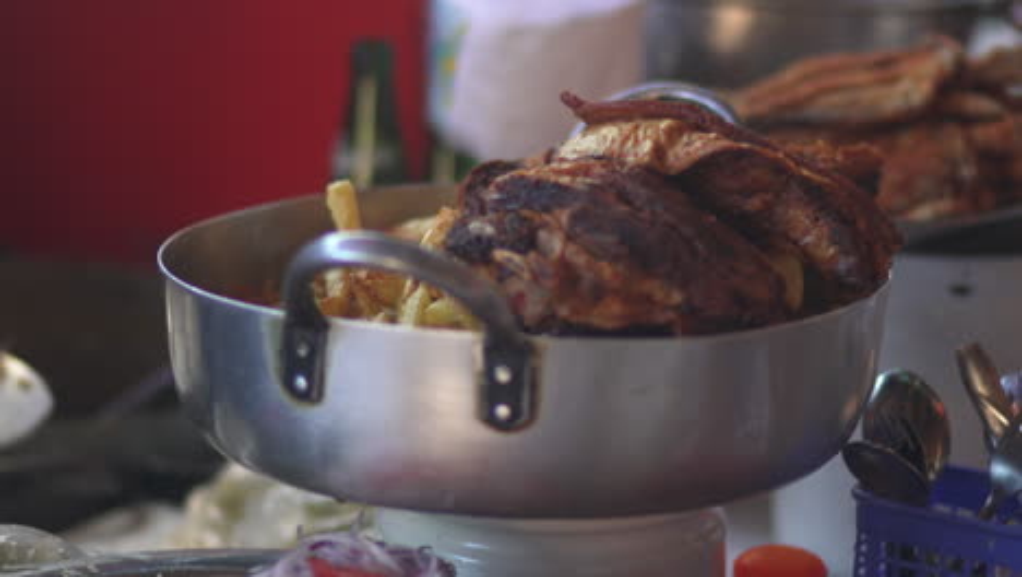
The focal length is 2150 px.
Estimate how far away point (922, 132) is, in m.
1.425
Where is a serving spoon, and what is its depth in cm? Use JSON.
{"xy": [900, 440], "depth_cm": 106.4}
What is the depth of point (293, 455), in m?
0.908
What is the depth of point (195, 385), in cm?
94.0
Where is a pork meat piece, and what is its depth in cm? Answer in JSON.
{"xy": [750, 186], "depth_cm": 95.6}
